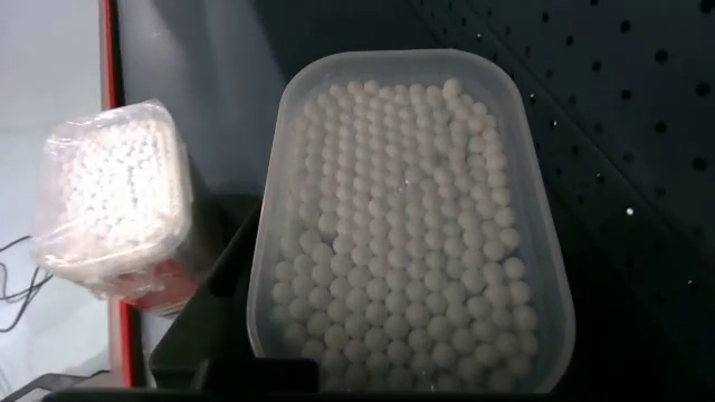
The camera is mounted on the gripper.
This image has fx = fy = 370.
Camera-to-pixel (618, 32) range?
19.9 centimeters
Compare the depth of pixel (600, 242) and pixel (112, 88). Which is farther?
Pixel (112, 88)
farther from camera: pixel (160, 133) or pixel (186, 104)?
Pixel (186, 104)
